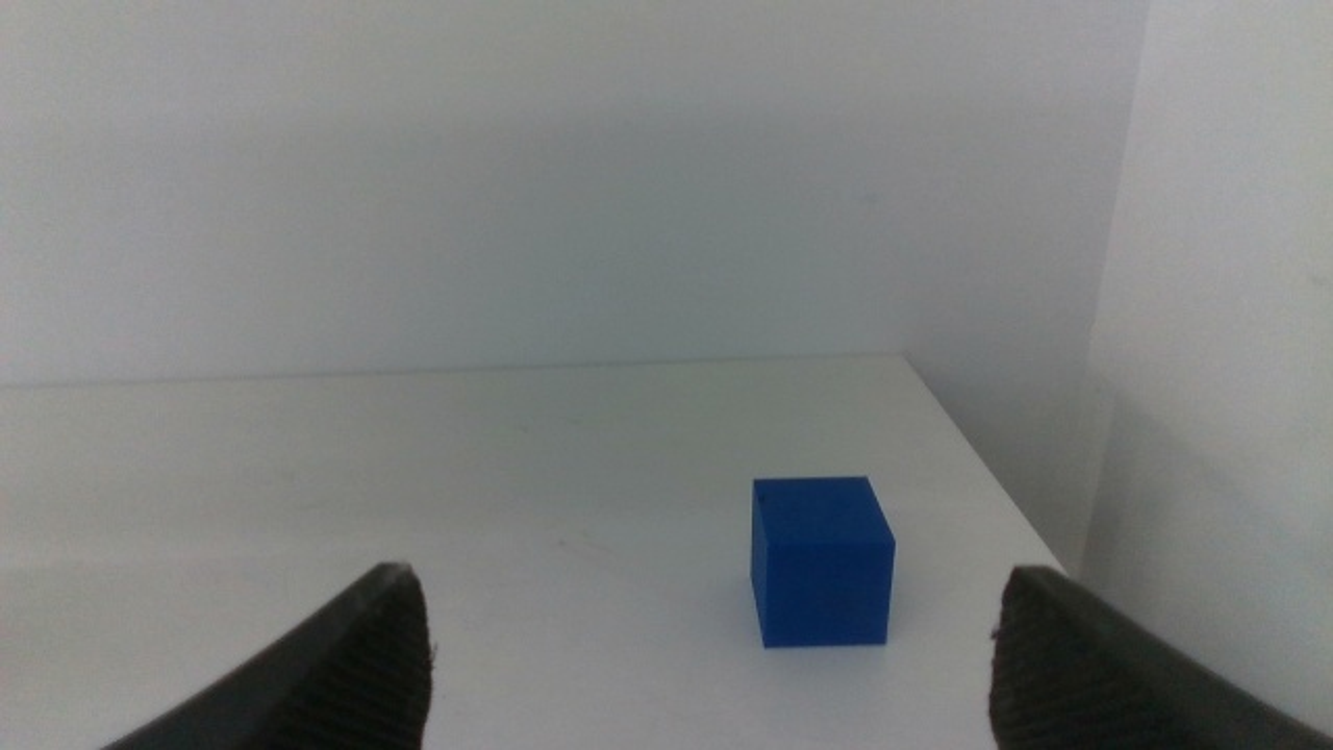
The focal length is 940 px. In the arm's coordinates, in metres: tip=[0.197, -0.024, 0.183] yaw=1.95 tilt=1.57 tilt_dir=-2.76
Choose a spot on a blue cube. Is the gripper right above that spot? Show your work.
Blue cube: at (821, 563)
Spot straight below the gripper: below the image
Offset right in the image ≈ 0.049 m
Offset up in the image ≈ 0.218 m
Image right, in the arm's axes = (cos(yaw), sin(yaw)) = (cos(1.95), sin(1.95)) = (-0.370, 0.929)
Image up, in the arm's axes = (-sin(yaw), cos(yaw)) = (-0.929, -0.370)
Move = offset right × image right + offset up × image up = 0.049 × (-0.370, 0.929) + 0.218 × (-0.929, -0.370) = (-0.221, -0.035) m
Target = tip + move = (0.197, -0.024) + (-0.221, -0.035) = (-0.024, -0.059) m
Distance to move = √((-0.221)² + (-0.035)²) = 0.224 m
Lined up (within 0.02 m)? 0.224 ≥ 0.02, so no
